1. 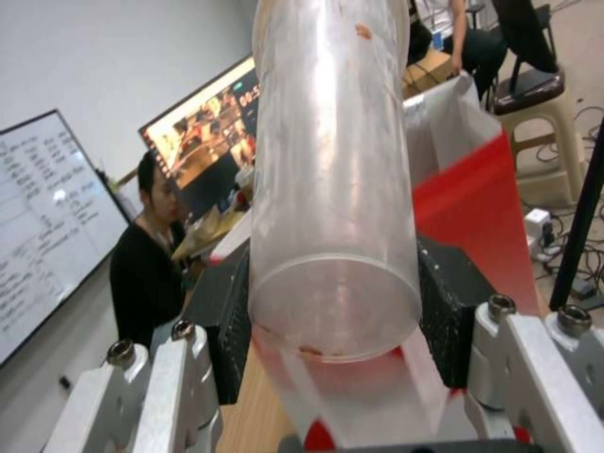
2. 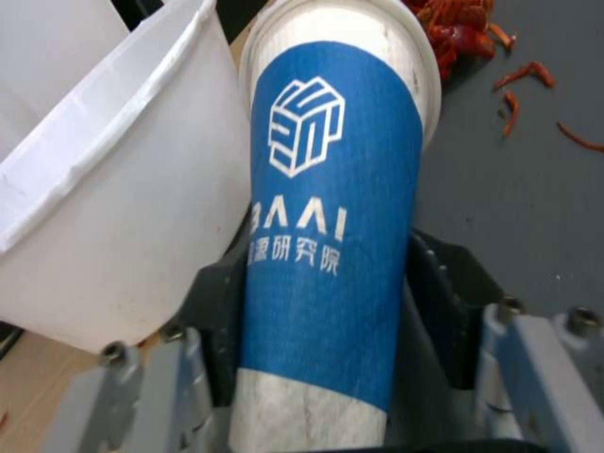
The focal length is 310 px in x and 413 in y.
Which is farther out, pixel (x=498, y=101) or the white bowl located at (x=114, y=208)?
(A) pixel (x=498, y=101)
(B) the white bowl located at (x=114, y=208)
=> (A) pixel (x=498, y=101)
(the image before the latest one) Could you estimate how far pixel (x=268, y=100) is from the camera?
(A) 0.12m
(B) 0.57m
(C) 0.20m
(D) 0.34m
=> (A) 0.12m
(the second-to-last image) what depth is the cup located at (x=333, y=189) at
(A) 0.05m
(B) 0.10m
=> (B) 0.10m
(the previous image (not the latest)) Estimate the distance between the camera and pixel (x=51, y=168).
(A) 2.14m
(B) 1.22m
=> (A) 2.14m
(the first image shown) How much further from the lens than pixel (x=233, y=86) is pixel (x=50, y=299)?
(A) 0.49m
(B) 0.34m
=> (A) 0.49m
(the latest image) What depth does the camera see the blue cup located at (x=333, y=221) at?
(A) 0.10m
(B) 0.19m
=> (A) 0.10m
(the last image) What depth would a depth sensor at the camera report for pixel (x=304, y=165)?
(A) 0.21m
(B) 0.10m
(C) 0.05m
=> (B) 0.10m
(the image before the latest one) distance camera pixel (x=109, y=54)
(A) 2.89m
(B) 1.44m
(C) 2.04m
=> (A) 2.89m
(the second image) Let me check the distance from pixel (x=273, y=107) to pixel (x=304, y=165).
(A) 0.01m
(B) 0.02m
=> (B) 0.02m
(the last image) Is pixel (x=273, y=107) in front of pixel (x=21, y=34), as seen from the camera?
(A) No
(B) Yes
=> (B) Yes
